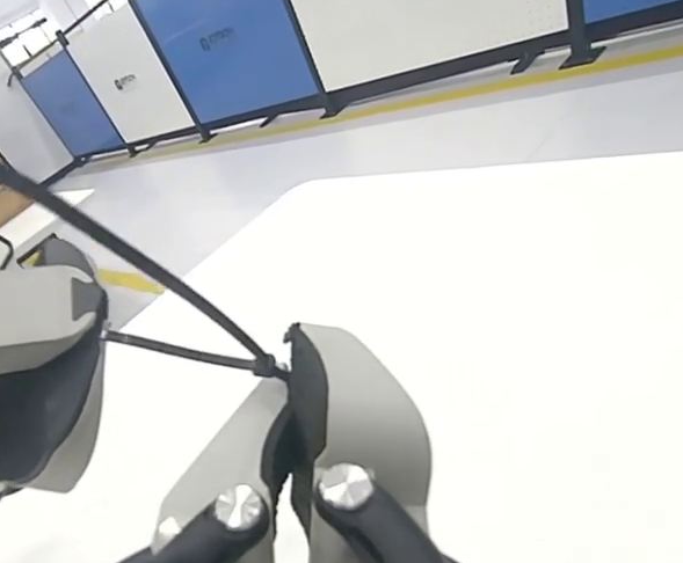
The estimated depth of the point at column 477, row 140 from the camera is 2.12 metres.
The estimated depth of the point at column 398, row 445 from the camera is 0.09 metres.
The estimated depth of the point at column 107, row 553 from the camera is 0.29 metres.
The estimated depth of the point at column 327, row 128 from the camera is 2.91 metres.
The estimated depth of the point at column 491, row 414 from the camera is 0.28 metres.
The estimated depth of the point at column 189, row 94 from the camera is 3.70 metres.
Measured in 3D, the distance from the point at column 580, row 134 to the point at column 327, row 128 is 1.37 metres.
